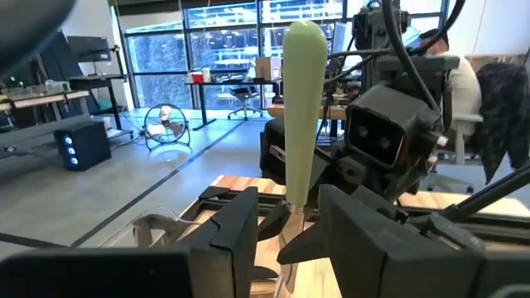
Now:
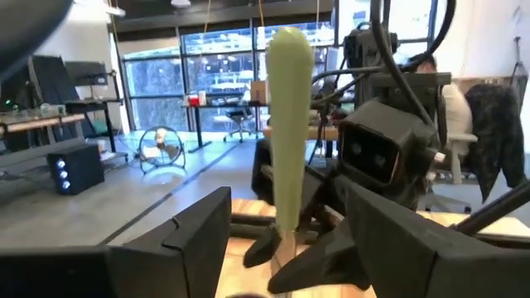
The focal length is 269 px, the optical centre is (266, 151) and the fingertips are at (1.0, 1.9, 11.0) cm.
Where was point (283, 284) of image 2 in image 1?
[289, 256]
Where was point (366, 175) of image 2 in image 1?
[371, 157]
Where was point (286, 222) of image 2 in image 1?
[296, 201]
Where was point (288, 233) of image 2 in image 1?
[297, 209]
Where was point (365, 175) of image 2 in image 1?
[370, 156]
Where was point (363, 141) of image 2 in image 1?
[369, 124]
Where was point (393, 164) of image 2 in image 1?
[398, 147]
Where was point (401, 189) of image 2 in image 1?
[403, 171]
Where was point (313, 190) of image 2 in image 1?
[320, 171]
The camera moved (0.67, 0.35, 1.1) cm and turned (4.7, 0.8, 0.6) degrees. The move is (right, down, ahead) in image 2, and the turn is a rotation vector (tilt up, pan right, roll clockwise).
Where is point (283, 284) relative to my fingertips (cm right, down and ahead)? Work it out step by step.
In image 1: (289, 256)
Lens distortion: small
Corrected for the turn = (289, 256) rotated by (-4.7, -0.8, -0.6) degrees = (287, 282)
Parallax in x = 287 - 283 = 4 px, too small to triangulate
Depth by eye ~ 15.2 cm
Right of the camera = (x - centre x) * depth / focal length = (283 - 266) * 15.2 / 269 = 1.0 cm
Down from the camera = (y - centre y) * depth / focal length = (284 - 151) * 15.2 / 269 = 7.5 cm
From the fingertips = (right, down, depth) - fingertips = (1.0, 7.5, 15.2) - (1.0, 1.9, 11.0) = (0.0, 5.6, 4.2) cm
Between the fingers? no
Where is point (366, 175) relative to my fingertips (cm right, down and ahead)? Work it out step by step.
In image 1: (371, 157)
Lens distortion: small
Corrected for the turn = (371, 157) rotated by (-4.7, -0.8, -0.6) degrees = (367, 178)
Parallax in y = 178 - 175 = 3 px, too small to triangulate
Depth by eye ~ 20.5 cm
Right of the camera = (x - centre x) * depth / focal length = (366 - 266) * 20.5 / 269 = 7.6 cm
Down from the camera = (y - centre y) * depth / focal length = (175 - 151) * 20.5 / 269 = 1.8 cm
From the fingertips = (right, down, depth) - fingertips = (7.6, 1.8, 20.5) - (1.0, 1.9, 11.0) = (6.6, -0.1, 9.5) cm
Between the fingers? no
